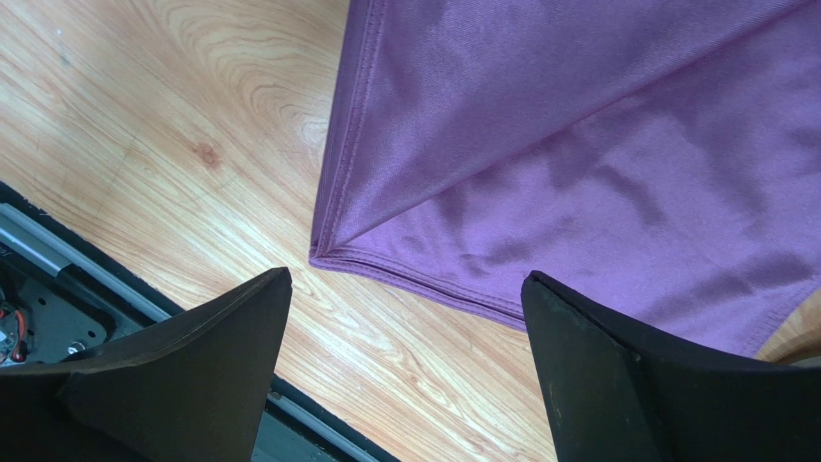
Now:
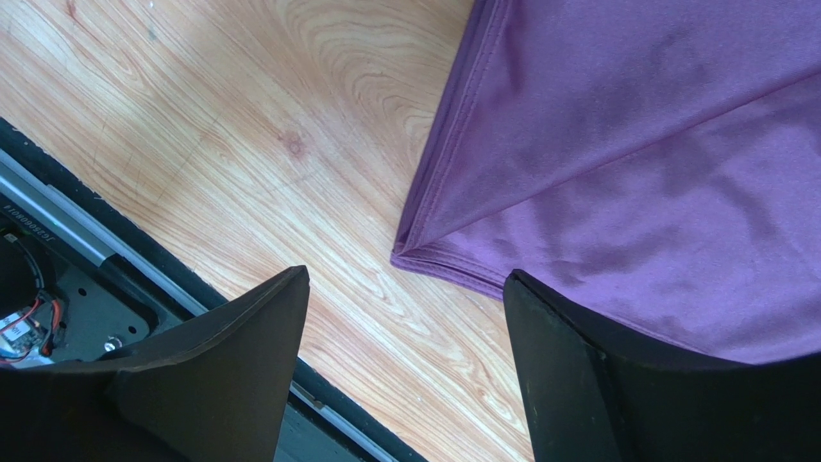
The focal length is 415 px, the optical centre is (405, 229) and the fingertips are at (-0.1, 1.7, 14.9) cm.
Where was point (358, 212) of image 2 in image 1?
[275, 215]
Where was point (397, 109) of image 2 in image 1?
[294, 117]
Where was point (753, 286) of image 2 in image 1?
[651, 270]
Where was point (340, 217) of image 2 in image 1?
[260, 221]
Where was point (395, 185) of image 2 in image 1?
[303, 188]
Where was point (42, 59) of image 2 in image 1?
out of view
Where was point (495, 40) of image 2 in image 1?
[373, 54]
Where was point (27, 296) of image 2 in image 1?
out of view
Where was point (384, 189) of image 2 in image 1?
[294, 193]
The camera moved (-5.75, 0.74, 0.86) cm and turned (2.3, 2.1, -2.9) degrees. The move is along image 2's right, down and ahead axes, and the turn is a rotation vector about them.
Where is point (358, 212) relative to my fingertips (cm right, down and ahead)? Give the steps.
In image 1: (275, 215)
Lens distortion: small
Without the rotation = (275, 215) rotated by (-2.3, -2.1, 2.9) degrees = (259, 225)
Parallax in x = 259 - 358 = -99 px
Pixels from centre = 259 - 405 = -146 px
Depth = (focal length · move right - pixels from centre · move ahead) / parallax = (415 · (-5.75) - (-146) · 0.86) / (-99) = (-2386.25 - (-125.56)) / (-99) = -2260.69 / (-99) = 22.8 cm
Right of the camera = (x - centre x) · depth / focal length = (358 - 405) · 22.8 / 415 = -2.6 cm
Down from the camera = (y - centre y) · depth / focal length = (212 - 229) · 22.8 / 415 = -0.9 cm
From the fingertips = (right, down, depth) - fingertips = (-2.6, -0.9, 22.8) - (-0.1, 1.7, 14.9) = (-2.5, -2.6, 7.9) cm
If I closed now, would that point be between the fingertips? no
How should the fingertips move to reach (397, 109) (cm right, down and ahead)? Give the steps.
In image 1: (294, 117)
Lens distortion: small
Without the rotation = (294, 117) rotated by (-2.3, -2.1, 2.9) degrees = (284, 128)
Parallax in x = 284 - 397 = -113 px
Pixels from centre = 284 - 405 = -121 px
Depth = (focal length · move right - pixels from centre · move ahead) / parallax = (415 · (-5.75) - (-121) · 0.86) / (-113) = (-2386.25 - (-104.06)) / (-113) = -2282.19 / (-113) = 20.2 cm
Right of the camera = (x - centre x) · depth / focal length = (397 - 405) · 20.2 / 415 = -0.4 cm
Down from the camera = (y - centre y) · depth / focal length = (109 - 229) · 20.2 / 415 = -5.8 cm
From the fingertips = (right, down, depth) - fingertips = (-0.4, -5.8, 20.2) - (-0.1, 1.7, 14.9) = (-0.3, -7.5, 5.3) cm
If I closed now, would that point be between the fingertips? no
